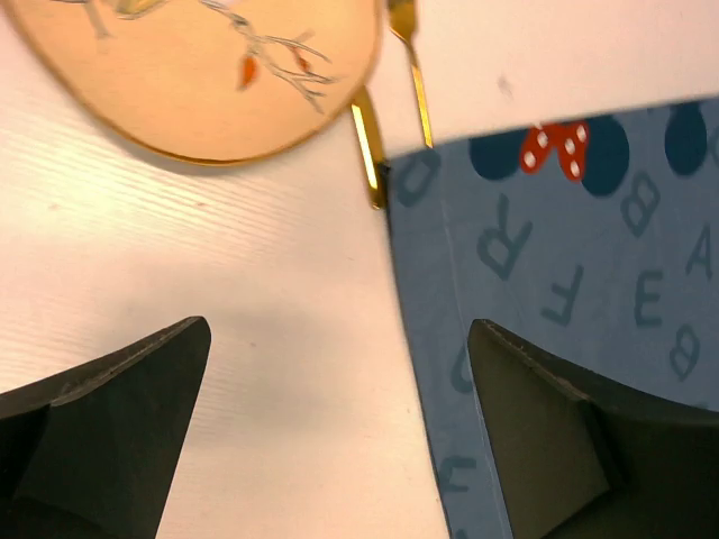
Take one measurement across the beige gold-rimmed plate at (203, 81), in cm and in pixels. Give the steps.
Real span ≈ 16.3 cm
Edges: (62, 82), (363, 82)
Span in pixels = 363 - 62 = 301 px
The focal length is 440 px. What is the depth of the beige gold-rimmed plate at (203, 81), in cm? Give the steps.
Distance = focal length * real span / span in pixels = 440 * 16.3 / 301 = 23.8 cm
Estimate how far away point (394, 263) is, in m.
0.312
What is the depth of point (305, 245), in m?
0.286
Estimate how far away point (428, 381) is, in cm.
33.3
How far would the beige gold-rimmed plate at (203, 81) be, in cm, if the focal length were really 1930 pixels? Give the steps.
Distance = focal length * real span / span in pixels = 1930 * 16.3 / 301 = 104.5 cm
